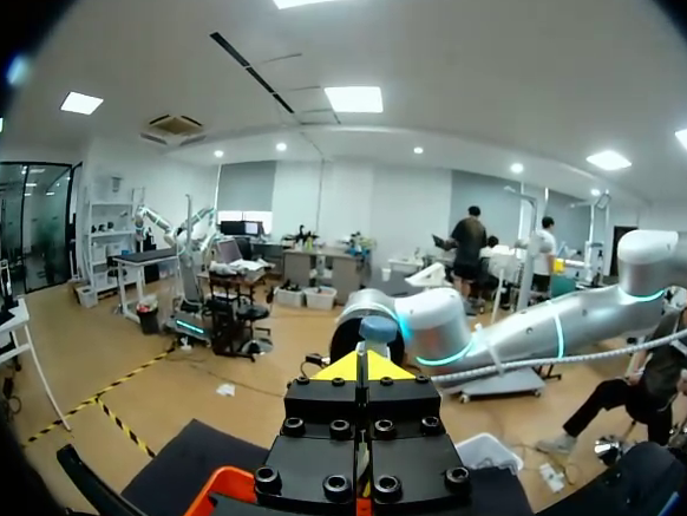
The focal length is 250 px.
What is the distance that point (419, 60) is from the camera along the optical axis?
5.015 ft

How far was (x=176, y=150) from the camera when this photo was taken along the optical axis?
3.507 m

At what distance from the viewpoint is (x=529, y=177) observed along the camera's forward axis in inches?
149.05

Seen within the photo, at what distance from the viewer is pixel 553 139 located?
6.959 feet

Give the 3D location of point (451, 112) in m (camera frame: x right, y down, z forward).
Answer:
(1.235, -1.716, 2.386)

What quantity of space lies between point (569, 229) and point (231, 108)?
7.022m

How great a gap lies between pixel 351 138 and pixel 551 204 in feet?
15.527

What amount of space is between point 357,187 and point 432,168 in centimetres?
158.8

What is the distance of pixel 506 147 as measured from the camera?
9.173ft

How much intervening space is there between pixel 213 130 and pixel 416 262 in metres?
3.689

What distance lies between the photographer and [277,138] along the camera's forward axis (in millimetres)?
3569

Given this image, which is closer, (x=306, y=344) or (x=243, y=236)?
(x=306, y=344)

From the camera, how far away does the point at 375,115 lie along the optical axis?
9.194ft

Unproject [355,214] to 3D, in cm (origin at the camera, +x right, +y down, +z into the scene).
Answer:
(23.8, -84.9, 483.3)

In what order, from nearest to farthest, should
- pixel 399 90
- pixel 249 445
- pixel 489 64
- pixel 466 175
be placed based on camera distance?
pixel 249 445 < pixel 489 64 < pixel 399 90 < pixel 466 175

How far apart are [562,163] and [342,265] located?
3891 millimetres

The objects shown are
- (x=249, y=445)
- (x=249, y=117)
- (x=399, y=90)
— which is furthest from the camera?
(x=249, y=117)

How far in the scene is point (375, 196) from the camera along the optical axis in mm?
4821

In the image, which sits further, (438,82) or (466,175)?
(466,175)

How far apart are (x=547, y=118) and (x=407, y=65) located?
5.488ft

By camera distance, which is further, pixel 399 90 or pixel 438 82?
pixel 399 90

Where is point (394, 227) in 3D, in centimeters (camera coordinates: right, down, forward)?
(100.1, -60.1, 481.5)

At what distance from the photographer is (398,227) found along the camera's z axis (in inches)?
189.20
